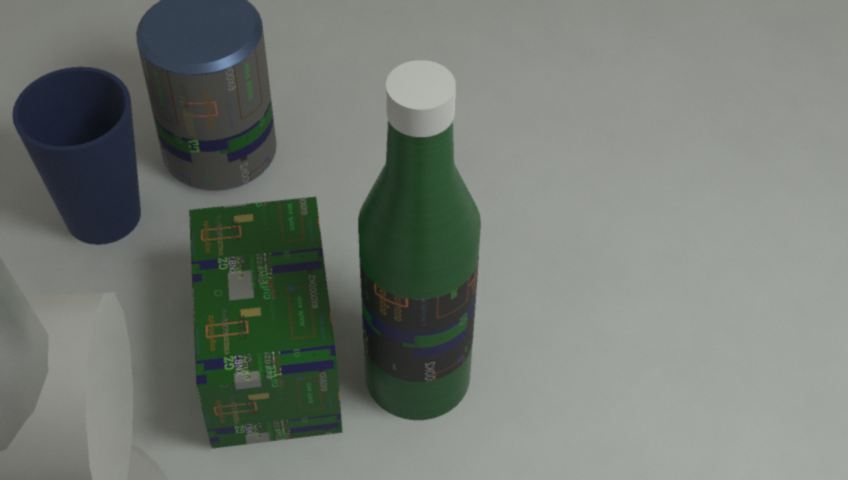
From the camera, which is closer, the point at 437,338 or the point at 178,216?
the point at 437,338

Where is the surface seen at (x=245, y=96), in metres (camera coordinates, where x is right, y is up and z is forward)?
(-0.106, 0.085, 0.760)

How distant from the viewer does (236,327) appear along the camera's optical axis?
672 mm

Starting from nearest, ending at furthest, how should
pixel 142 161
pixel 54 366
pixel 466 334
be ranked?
1. pixel 54 366
2. pixel 466 334
3. pixel 142 161

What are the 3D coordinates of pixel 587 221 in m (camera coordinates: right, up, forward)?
(0.102, 0.012, 0.803)

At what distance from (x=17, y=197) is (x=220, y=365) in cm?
23.5

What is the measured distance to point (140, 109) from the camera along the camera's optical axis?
86.0 centimetres

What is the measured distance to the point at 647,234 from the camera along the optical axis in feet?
2.614

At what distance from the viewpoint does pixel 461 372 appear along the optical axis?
0.695m

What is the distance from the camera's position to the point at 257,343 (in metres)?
0.666

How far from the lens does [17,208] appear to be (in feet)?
2.641

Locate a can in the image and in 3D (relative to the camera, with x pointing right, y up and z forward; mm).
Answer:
[209, 90], at (-124, 87, 742)

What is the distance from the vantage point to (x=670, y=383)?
2.392ft

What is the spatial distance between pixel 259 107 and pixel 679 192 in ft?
0.889

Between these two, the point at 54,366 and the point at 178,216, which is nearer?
the point at 54,366

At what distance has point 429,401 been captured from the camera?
2.290 feet

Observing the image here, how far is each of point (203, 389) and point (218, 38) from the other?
0.214 metres

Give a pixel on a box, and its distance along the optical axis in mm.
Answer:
(263, 323), 674 mm

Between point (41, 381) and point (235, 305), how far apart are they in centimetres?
19.8
